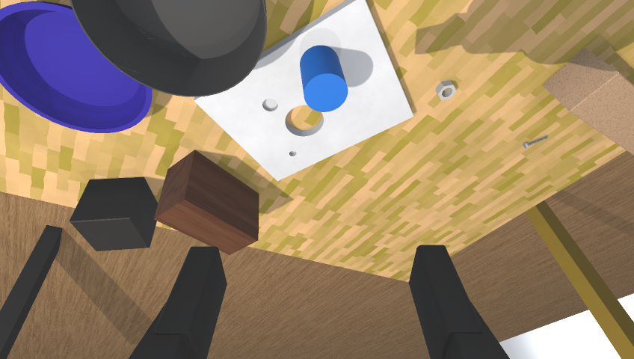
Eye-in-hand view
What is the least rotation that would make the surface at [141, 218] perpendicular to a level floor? 0°
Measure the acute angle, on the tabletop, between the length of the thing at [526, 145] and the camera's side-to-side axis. 27°
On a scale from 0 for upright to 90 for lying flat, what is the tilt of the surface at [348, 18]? 90°
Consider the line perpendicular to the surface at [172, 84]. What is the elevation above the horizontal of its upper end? 2°
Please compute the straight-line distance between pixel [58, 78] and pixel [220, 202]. 17cm
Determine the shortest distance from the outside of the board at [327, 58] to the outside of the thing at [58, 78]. 3cm
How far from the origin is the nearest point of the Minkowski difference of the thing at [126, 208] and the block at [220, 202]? 3cm
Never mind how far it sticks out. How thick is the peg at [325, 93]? 3cm
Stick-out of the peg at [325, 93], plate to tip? 5cm
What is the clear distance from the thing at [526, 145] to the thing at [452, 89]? 14cm
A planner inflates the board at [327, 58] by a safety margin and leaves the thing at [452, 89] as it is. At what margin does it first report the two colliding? 3cm
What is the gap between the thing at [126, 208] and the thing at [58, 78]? 8cm
